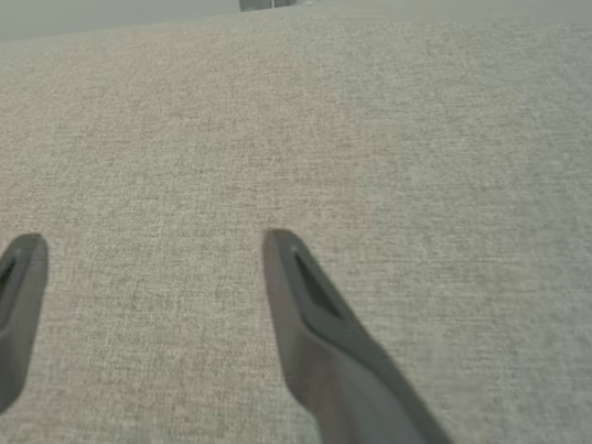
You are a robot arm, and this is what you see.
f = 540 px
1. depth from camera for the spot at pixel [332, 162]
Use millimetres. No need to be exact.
It's 220 mm away.
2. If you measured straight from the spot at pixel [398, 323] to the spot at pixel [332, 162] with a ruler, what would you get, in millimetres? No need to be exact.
The distance is about 73 mm.
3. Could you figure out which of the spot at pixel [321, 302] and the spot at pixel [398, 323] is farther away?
The spot at pixel [398, 323] is more distant.
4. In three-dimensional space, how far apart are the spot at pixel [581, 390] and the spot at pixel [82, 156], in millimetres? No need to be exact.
Straight line: 189 mm.
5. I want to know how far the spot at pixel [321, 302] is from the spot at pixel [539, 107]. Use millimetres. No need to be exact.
180 mm or so.
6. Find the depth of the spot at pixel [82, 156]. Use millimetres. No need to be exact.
227 mm from the camera.
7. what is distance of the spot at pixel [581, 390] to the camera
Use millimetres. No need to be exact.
That's 159 mm.
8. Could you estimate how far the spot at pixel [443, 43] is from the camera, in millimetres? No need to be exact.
Looks like 288 mm.
